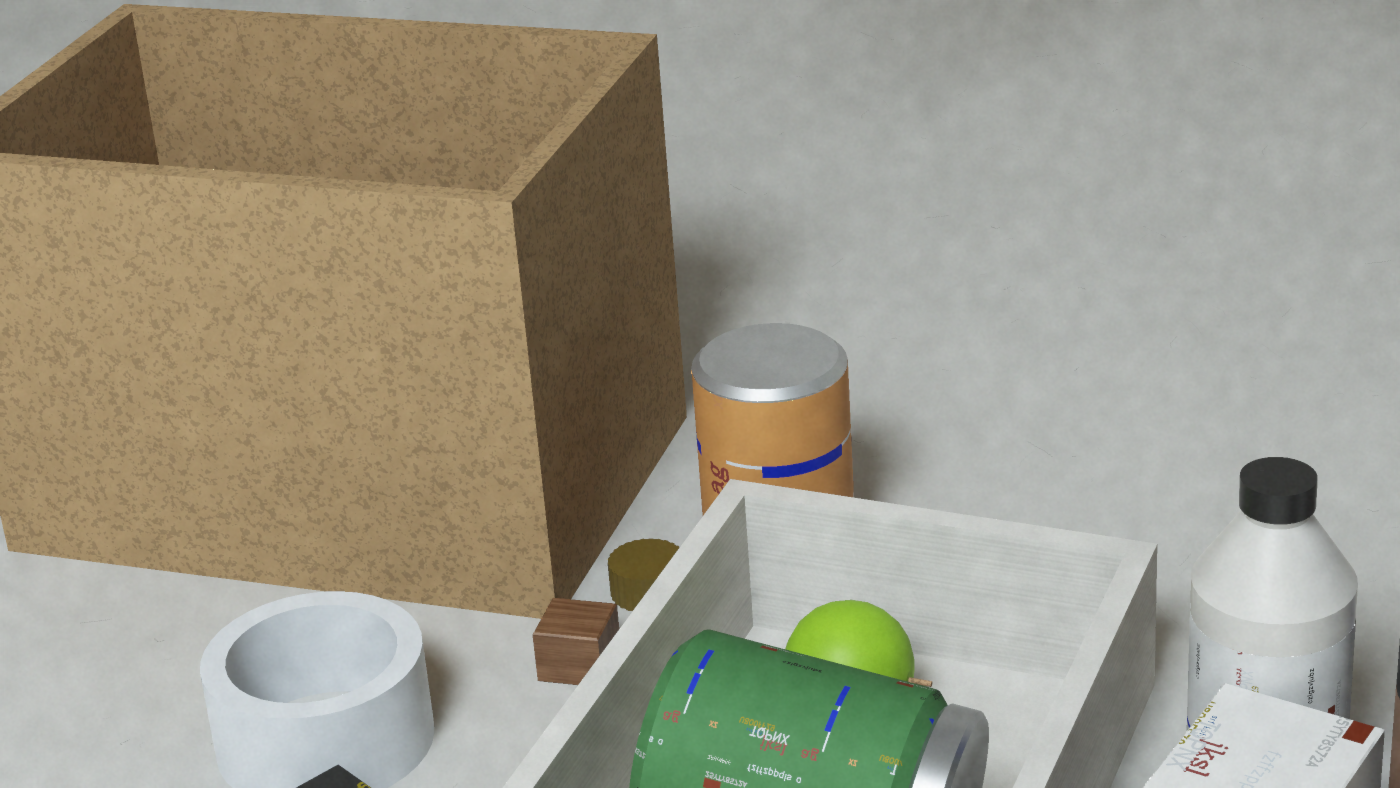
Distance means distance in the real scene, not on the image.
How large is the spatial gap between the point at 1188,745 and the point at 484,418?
372mm

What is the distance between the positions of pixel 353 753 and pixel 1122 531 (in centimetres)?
40.1

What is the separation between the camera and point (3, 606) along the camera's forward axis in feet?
4.34

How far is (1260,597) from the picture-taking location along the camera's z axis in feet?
3.44

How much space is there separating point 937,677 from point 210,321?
1.235ft

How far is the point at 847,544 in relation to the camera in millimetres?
1215

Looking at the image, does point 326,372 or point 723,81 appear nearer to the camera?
point 326,372

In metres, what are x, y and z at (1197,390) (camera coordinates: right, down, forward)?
(0.266, -0.002, 1.432)

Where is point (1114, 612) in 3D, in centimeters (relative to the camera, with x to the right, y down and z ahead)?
(17.3, 9.1, 112.1)

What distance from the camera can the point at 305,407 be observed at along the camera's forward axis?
4.144 feet

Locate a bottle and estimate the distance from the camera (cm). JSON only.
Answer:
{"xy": [1273, 599], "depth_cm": 104.7}

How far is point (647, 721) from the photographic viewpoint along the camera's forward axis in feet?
3.28

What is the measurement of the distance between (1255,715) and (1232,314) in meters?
0.49

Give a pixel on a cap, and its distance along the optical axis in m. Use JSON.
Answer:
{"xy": [637, 569], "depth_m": 1.279}

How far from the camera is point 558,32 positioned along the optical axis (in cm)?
134.8

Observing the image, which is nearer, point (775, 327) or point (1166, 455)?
point (775, 327)

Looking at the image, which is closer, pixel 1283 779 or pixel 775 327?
pixel 1283 779

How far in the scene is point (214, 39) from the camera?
1.41m

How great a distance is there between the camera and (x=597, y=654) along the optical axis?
1.22 m
